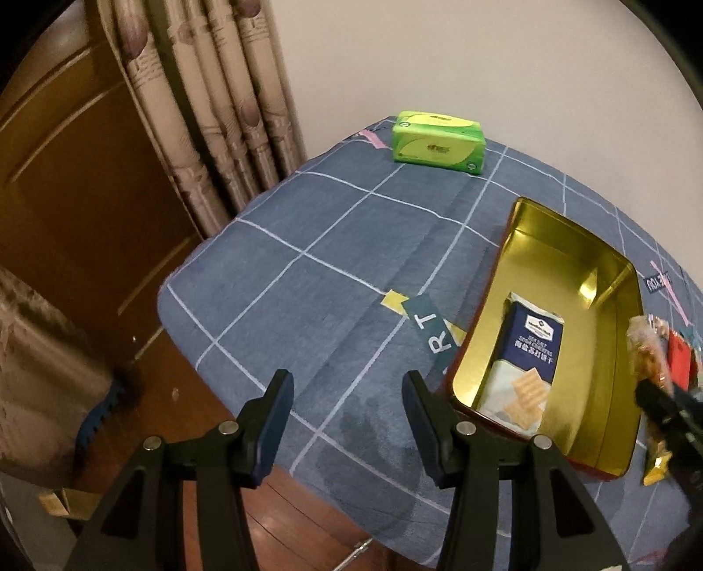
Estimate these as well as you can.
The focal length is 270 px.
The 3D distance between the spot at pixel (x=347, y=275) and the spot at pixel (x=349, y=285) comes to 11 mm.
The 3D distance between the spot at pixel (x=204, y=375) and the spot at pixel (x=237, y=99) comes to 704 mm.
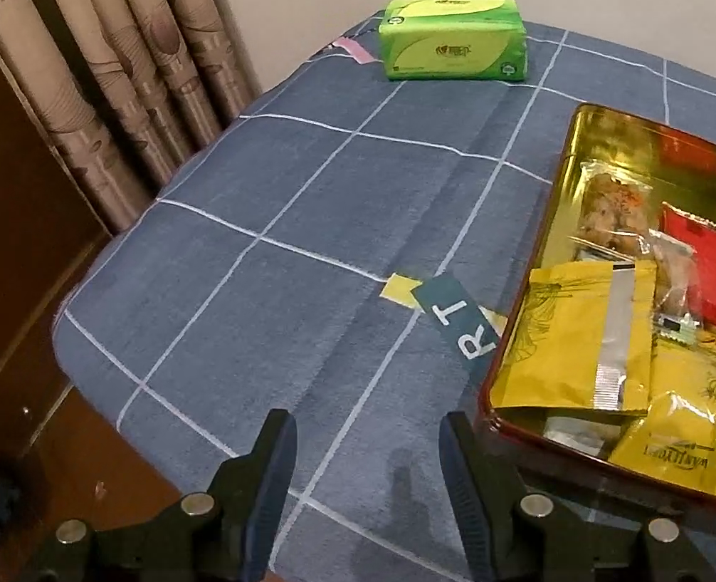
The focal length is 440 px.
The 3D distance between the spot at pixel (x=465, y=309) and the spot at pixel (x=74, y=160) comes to 680 mm.
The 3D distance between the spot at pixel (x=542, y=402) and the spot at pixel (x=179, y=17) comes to 835 mm.
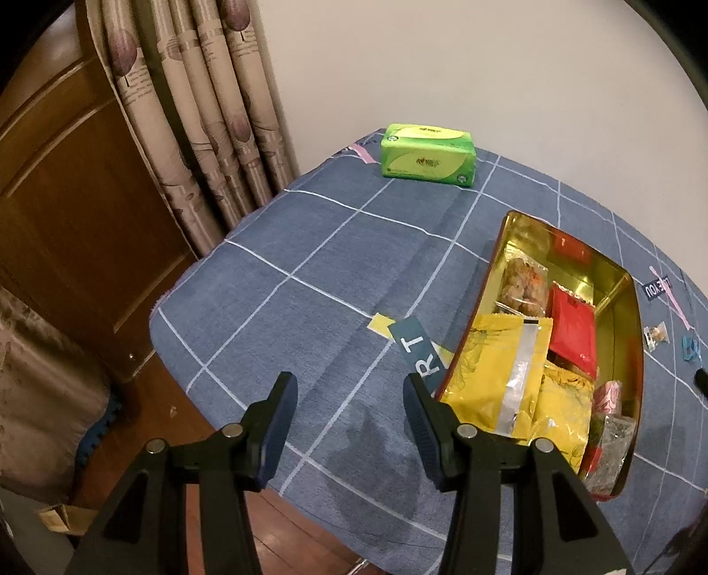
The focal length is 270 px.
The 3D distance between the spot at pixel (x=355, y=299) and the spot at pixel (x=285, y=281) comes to 76 mm.
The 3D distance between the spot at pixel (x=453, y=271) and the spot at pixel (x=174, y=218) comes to 713 mm.
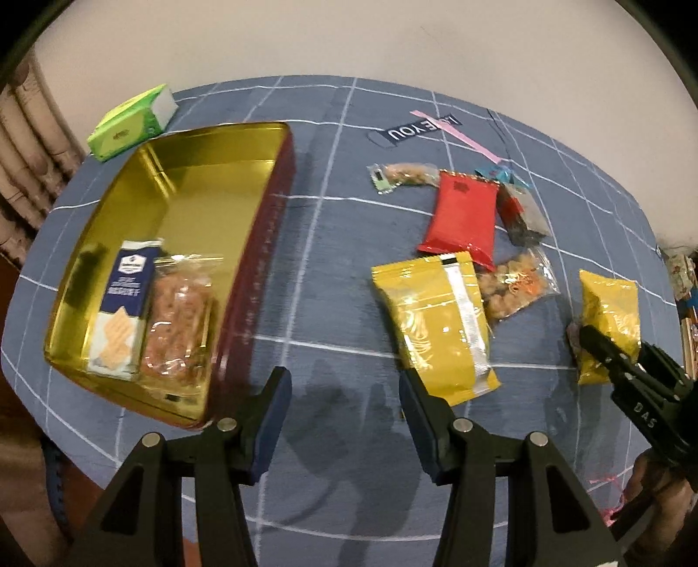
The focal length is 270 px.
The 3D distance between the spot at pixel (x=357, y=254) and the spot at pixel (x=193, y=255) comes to 131 mm.
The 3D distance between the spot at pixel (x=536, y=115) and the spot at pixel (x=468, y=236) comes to 392 mm.
